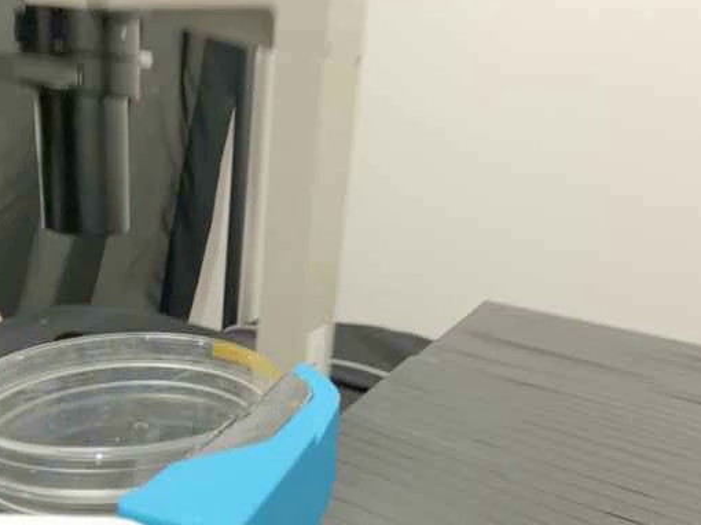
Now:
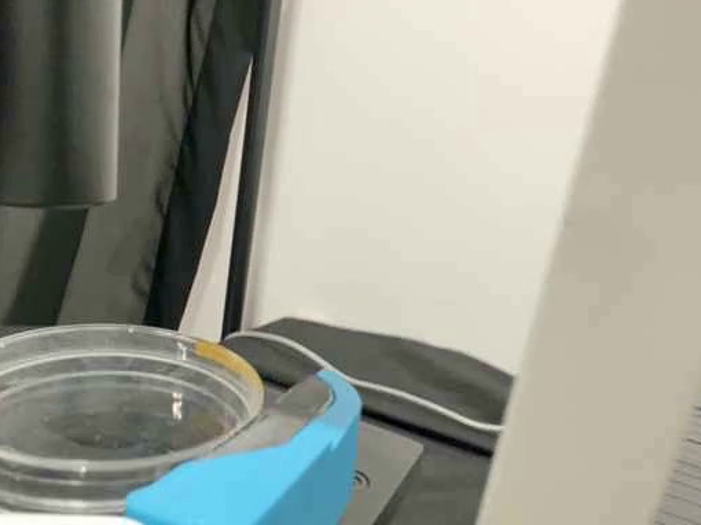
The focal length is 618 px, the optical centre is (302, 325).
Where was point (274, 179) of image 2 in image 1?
[258, 199]
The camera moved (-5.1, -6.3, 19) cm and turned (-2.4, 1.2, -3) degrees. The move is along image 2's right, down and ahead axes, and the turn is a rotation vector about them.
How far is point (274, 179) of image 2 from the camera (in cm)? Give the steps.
Match in image 1: (258, 199)
Lens distortion: small
Without the rotation = (258, 199) rotated by (2.4, -1.2, 3) degrees = (252, 169)
Shift in x = 252 - 274 = -22 px
Pixels from centre = 252 - 302 = -50 px
Depth = (focal length * move right - pixels from centre * move ahead) / shift = (618 * (-5.1) - (-50) * 19) / (-22) = (-3151.8 - (-950)) / (-22) = -2201.8 / (-22) = 100.1 cm
